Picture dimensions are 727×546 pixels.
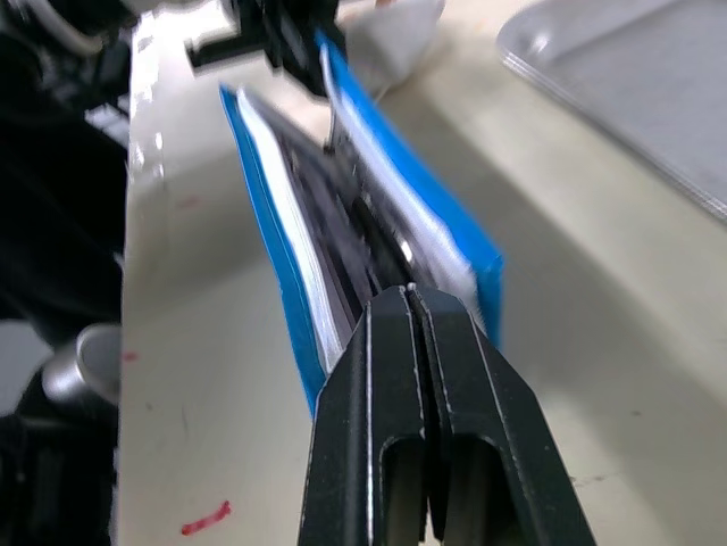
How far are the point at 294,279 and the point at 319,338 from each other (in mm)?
21

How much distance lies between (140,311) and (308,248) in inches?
6.37

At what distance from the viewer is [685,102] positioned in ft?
0.710

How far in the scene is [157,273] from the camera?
25.7cm

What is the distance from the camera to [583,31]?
276 millimetres

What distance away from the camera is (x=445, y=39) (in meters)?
0.321

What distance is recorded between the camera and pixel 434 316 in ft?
0.245

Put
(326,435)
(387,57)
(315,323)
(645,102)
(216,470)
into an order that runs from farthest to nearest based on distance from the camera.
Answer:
(387,57) → (645,102) → (216,470) → (315,323) → (326,435)

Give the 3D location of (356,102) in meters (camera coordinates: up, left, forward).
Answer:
(0.060, 0.003, 0.162)

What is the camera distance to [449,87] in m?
0.285

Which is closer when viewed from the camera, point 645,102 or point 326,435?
point 326,435

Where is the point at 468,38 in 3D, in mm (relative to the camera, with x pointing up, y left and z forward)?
(164, -74, 314)

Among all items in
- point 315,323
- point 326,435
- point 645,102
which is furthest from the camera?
point 645,102

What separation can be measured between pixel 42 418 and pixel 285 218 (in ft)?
1.056

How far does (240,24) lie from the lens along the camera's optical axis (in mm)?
238

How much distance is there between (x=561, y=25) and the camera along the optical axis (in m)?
0.285

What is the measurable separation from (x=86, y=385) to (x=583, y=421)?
357 mm

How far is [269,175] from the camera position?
0.156 metres

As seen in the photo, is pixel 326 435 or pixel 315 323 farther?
pixel 315 323

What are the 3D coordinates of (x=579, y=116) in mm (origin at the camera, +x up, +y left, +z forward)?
(82, -116, 238)

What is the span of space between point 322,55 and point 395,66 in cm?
10.4

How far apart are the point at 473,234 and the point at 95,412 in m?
0.366

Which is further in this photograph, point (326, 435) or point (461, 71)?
point (461, 71)
